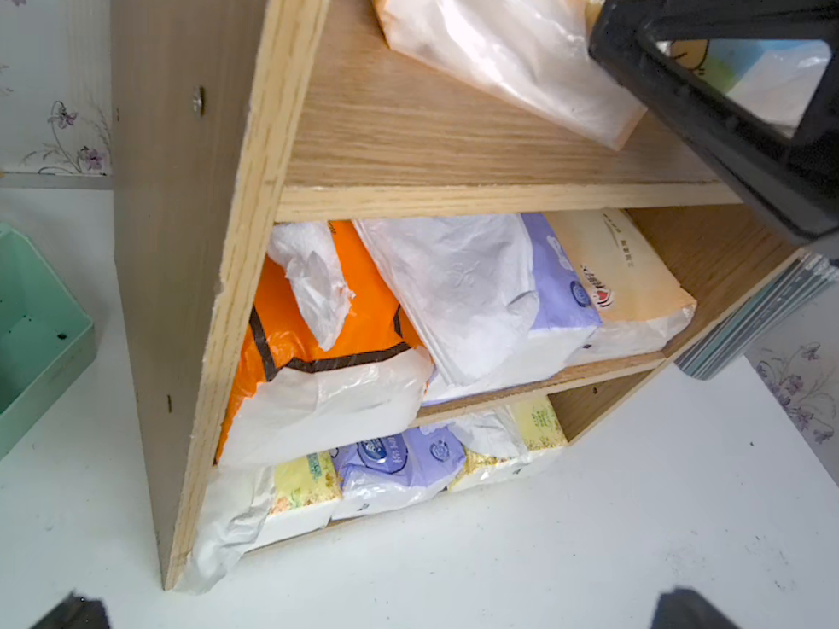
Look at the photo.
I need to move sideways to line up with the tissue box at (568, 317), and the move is 9.2cm to the right.
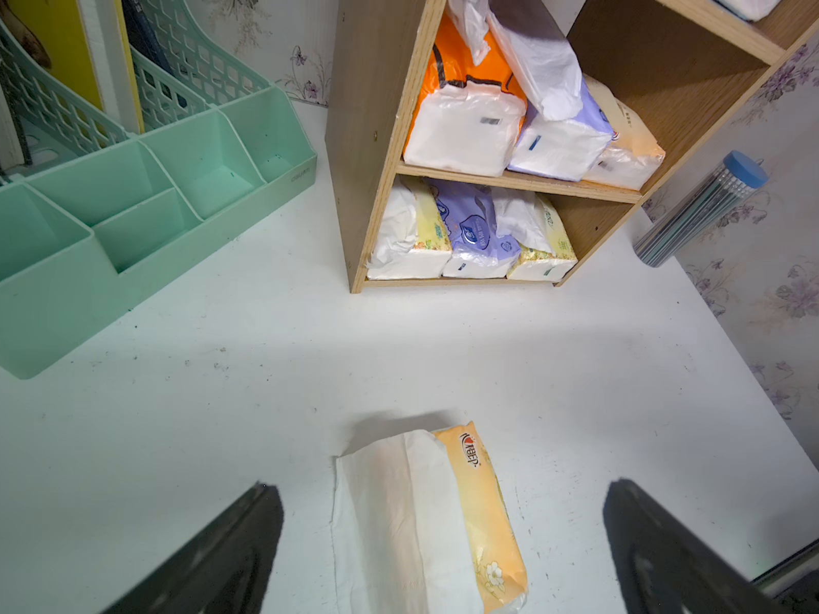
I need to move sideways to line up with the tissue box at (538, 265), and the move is 12.3cm to the right.
